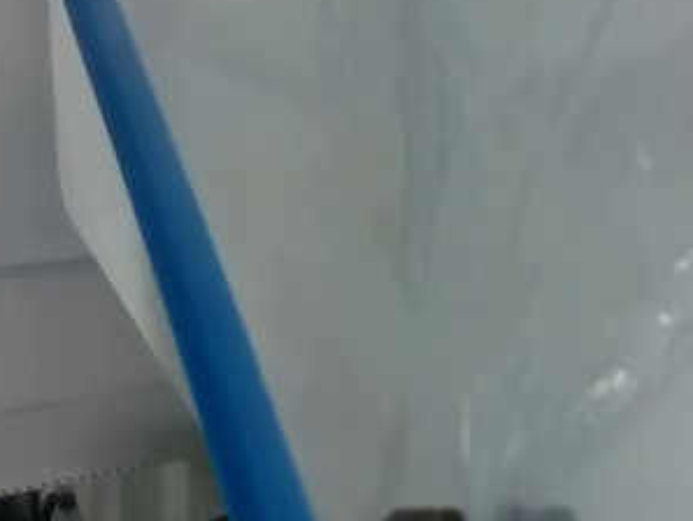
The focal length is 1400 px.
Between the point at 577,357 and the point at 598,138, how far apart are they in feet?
0.170

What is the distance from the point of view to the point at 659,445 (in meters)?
0.306

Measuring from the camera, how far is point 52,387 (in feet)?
5.332

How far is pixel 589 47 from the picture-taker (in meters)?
0.329

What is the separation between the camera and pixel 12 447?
166.4 centimetres

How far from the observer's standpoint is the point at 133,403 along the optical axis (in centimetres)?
165.7

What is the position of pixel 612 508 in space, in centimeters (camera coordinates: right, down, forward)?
(6.2, 5.7, 32.2)

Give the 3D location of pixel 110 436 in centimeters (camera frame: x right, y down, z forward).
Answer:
(-27.7, 20.7, 167.6)

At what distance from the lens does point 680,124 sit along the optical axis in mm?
300

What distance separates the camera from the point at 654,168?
0.307 metres

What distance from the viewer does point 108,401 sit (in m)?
1.649

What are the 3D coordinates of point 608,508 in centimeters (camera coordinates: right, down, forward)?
(6.1, 5.7, 32.3)

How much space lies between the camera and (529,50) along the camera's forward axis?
0.350 meters

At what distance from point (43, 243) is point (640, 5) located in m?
0.766
